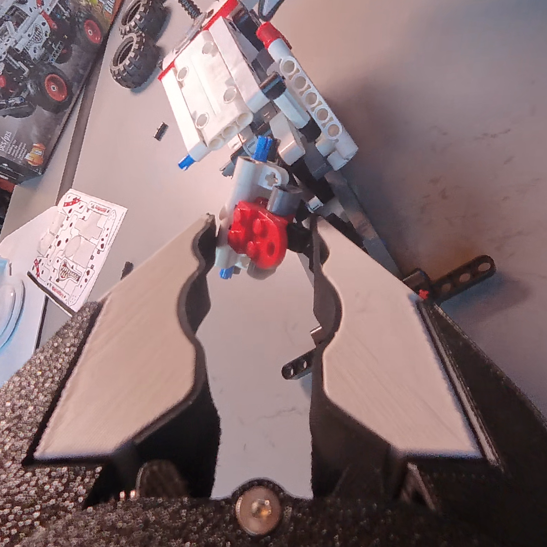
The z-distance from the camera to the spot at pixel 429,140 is one hundred ninety-one millimetres.
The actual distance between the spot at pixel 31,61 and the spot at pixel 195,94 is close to four hundred nine millimetres.
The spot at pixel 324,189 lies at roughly one hundred seventy-four millimetres from the camera.
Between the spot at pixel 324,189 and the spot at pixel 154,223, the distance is one hundred eighty-two millimetres.
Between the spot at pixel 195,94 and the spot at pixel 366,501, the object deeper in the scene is the spot at pixel 195,94.
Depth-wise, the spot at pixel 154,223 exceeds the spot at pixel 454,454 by two hundred forty-eight millimetres.
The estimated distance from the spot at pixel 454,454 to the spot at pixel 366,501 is nineteen millimetres.
